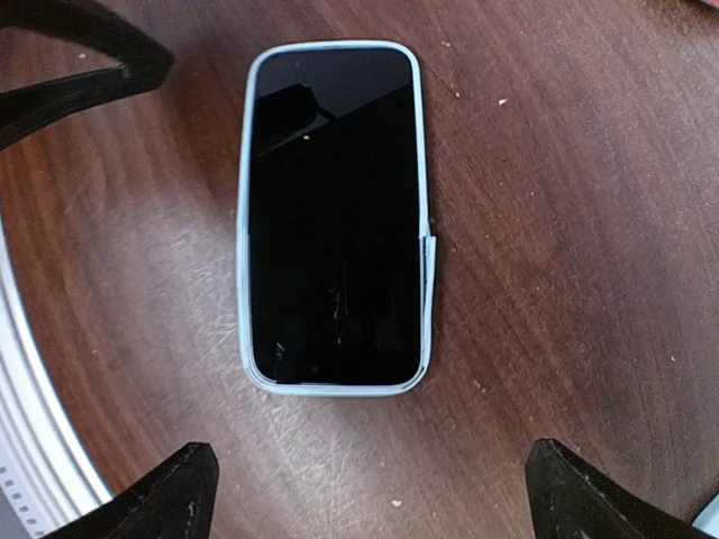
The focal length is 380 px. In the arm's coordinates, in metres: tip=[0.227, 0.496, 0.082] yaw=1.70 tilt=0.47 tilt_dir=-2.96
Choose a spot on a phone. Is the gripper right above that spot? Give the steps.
Phone: pixel (335, 241)
Where the gripper would land: (374, 402)
Offset right in the picture: about -0.014 m
Offset up in the picture: about 0.067 m
Picture right, in the arm's axes = (cos(yaw), sin(yaw)) = (cos(1.70), sin(1.70)) = (-0.129, 0.992)
Picture up, in the arm's axes = (-sin(yaw), cos(yaw)) = (-0.992, -0.129)
Move = offset right * picture right + offset up * picture up = -0.014 * (-0.129, 0.992) + 0.067 * (-0.992, -0.129) = (-0.065, -0.023) m
Target = tip + move = (0.227, 0.496) + (-0.065, -0.023) = (0.162, 0.473) m
Distance to move = sqrt((-0.065)^2 + (-0.023)^2) = 0.069 m
Lined up (within 0.02 m)? 0.069 >= 0.02, so no
